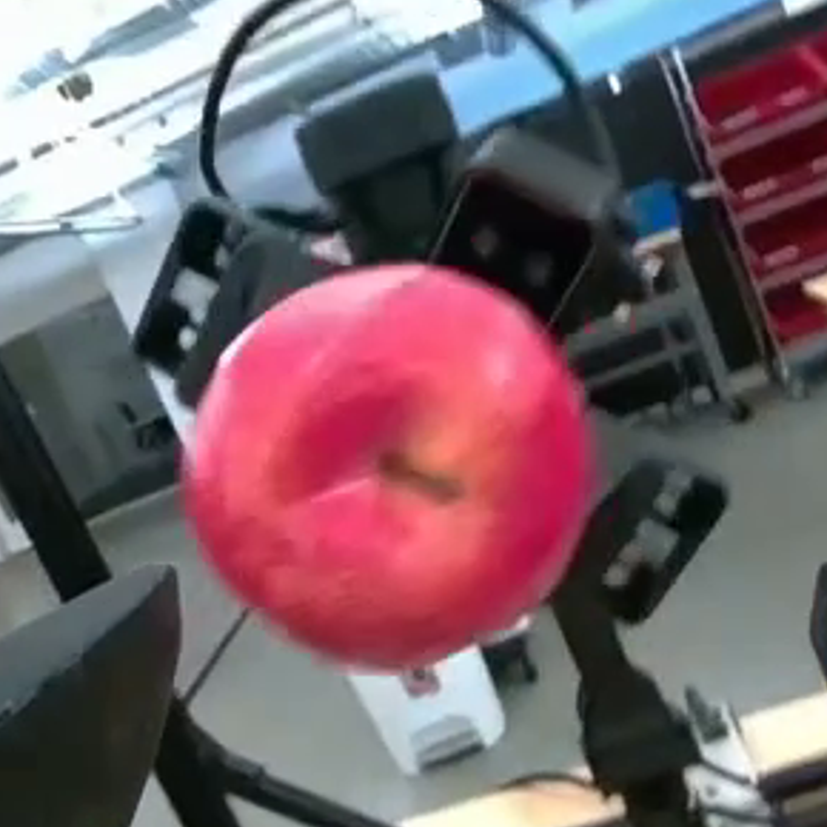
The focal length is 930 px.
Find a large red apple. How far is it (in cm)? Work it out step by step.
Location: (392, 434)
Opposite edges: (302, 643), (481, 286)
Size in the image = sqrt((481 - 302)^2 + (643 - 286)^2) = 399 px
Real size ≈ 7.3 cm
Distance = focal length * real size / size in the image = 930 * 7.3 / 399 = 17.0 cm
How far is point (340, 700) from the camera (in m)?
3.33
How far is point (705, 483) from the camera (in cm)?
27.2
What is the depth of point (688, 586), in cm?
306.6
